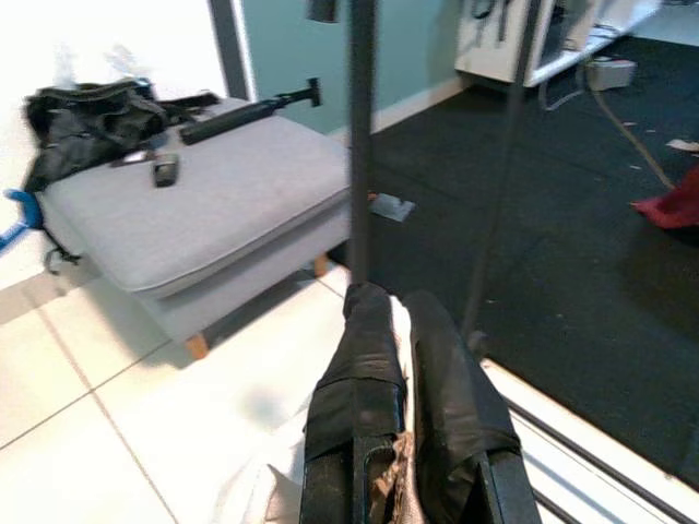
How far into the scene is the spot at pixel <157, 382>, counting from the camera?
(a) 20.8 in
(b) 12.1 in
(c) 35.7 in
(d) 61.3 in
c
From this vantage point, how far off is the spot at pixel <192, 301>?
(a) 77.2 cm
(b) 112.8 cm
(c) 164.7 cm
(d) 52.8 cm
a
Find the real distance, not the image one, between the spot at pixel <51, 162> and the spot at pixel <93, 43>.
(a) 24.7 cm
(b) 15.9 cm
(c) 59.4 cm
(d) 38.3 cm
a
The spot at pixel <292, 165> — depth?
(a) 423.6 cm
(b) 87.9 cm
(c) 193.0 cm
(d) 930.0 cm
b
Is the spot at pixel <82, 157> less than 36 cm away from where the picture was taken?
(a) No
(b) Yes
a
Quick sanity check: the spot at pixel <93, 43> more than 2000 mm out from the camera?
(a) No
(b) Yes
a
